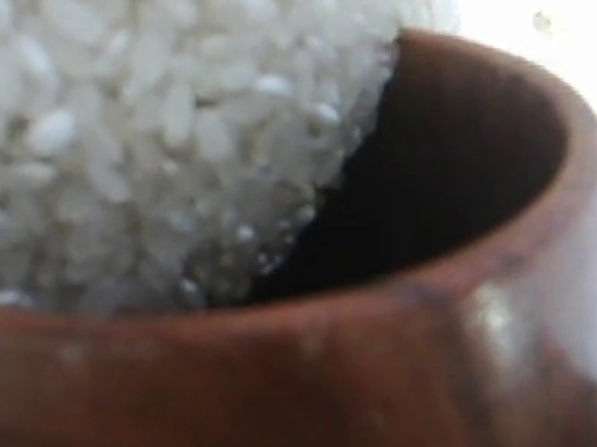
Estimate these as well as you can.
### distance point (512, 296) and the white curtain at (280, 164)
The camera can't see the white curtain from here.

